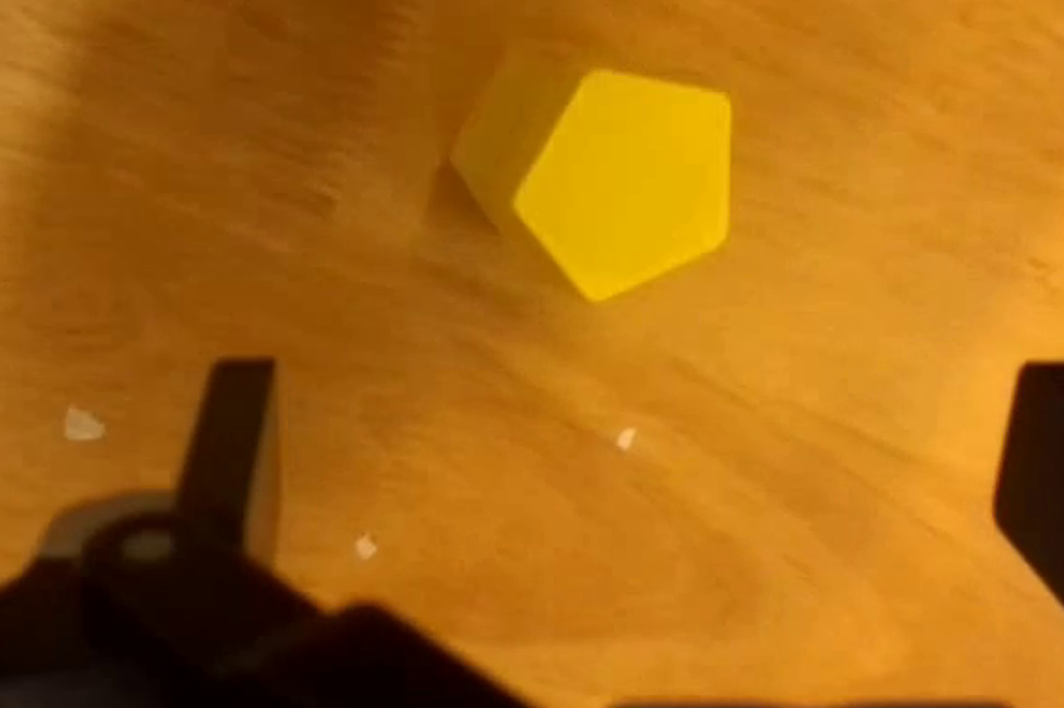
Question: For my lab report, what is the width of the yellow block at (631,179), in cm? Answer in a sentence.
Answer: The yellow block at (631,179) is approximately 3.5cm in width.

